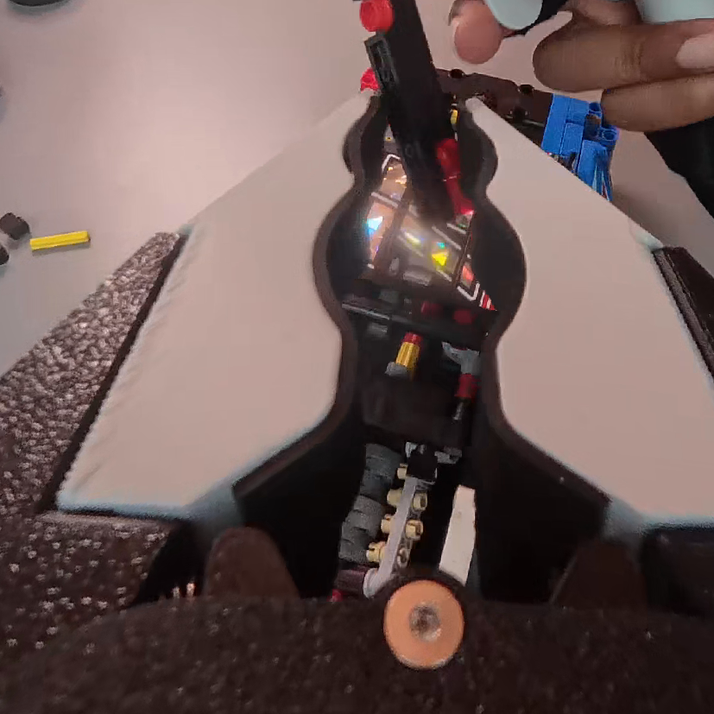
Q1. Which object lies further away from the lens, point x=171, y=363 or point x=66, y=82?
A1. point x=66, y=82

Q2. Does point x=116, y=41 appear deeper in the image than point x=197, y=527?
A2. yes

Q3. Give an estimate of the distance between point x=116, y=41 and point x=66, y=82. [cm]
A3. 3.9

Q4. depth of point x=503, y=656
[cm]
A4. 5.6

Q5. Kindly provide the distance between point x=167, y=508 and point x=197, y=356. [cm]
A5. 1.8

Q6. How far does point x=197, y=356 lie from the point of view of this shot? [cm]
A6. 8.3

